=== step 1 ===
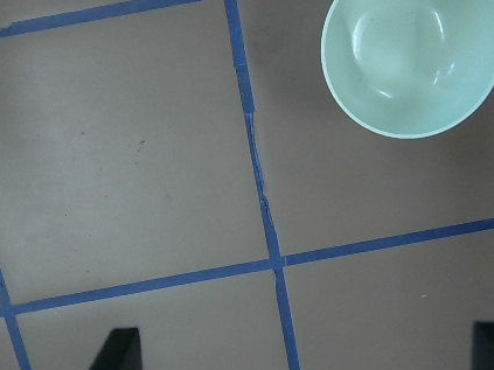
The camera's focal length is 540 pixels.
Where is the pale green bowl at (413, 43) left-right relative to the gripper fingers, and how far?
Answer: 11.1 cm to the right.
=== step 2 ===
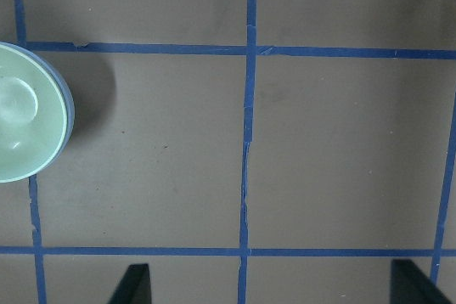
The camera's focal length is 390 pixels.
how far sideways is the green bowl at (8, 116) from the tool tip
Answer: 26.2 cm to the left.
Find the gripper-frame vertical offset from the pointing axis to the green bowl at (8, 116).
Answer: 4.0 cm up.
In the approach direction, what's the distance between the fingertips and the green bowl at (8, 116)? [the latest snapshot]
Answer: 27.3 cm.
